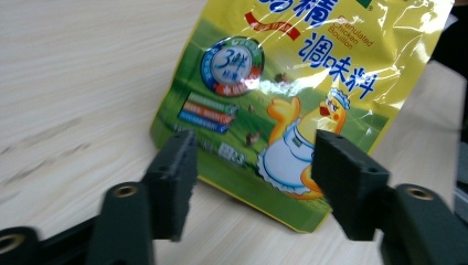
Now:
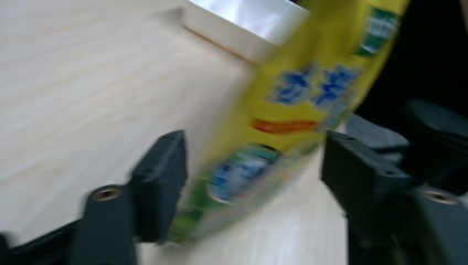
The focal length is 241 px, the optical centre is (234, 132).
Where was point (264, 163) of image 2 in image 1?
moved
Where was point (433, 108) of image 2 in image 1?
out of view
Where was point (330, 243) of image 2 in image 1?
hidden
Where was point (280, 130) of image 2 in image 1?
moved
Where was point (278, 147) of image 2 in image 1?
moved
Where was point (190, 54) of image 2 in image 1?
hidden
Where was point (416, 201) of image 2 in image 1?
on the gripper
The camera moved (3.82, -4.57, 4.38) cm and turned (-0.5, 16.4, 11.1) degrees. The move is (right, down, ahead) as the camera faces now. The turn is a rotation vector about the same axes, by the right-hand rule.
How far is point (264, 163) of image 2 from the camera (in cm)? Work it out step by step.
In image 1: it moved, so can't triangulate
Estimated depth ~ 13.4 cm
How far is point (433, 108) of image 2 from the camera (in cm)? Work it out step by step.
In image 1: out of view, so can't triangulate
Estimated depth ~ 42.3 cm
